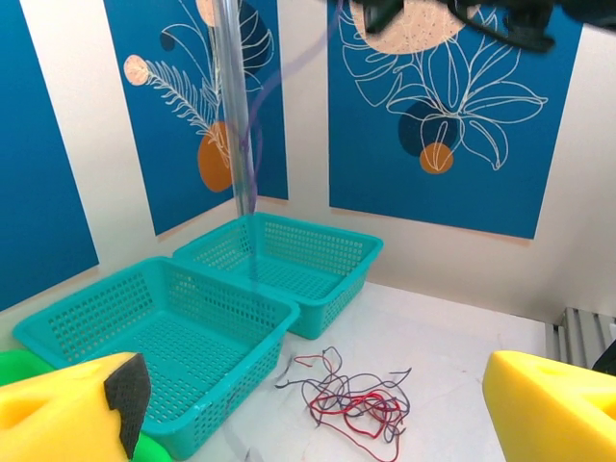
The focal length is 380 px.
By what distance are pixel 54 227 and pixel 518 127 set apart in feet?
2.52

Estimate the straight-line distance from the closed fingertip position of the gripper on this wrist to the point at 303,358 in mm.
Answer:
538

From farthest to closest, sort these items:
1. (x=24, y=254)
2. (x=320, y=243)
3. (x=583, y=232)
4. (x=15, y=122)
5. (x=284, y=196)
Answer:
(x=284, y=196) > (x=320, y=243) > (x=583, y=232) > (x=24, y=254) > (x=15, y=122)

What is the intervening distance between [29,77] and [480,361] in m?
0.78

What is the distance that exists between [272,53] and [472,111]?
425mm

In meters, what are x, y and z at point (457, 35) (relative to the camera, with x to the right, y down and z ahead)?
(0.248, -0.325, 0.625)

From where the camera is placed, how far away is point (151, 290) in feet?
2.33

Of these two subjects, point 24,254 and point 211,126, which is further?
point 211,126

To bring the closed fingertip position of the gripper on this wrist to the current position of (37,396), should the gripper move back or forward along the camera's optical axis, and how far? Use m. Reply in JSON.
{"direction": "back", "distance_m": 0.022}

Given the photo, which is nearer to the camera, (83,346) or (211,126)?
(83,346)

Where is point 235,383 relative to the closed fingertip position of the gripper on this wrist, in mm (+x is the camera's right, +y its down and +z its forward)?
(-86, 141, 341)

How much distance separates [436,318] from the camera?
0.68 m

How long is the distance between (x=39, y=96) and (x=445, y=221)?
0.71m

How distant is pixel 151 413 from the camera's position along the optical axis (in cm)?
49.7

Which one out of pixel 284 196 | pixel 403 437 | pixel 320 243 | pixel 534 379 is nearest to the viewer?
pixel 534 379

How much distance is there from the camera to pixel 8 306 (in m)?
0.54

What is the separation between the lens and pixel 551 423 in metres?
0.07

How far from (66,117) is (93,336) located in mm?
353

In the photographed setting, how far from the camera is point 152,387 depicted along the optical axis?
55.6 centimetres

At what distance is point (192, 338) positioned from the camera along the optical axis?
65.3cm

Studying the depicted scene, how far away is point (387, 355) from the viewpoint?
23.77 inches

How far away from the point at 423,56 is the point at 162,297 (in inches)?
25.67

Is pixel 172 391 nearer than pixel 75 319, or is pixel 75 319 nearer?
pixel 172 391

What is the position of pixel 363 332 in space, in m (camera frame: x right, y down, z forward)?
(0.095, 0.177, 0.657)

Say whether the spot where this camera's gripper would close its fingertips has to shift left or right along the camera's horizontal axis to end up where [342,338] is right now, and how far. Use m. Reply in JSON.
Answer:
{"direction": "right", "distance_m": 0.056}

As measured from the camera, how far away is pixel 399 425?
48.6 centimetres

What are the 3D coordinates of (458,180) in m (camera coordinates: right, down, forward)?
(0.283, -0.094, 0.711)
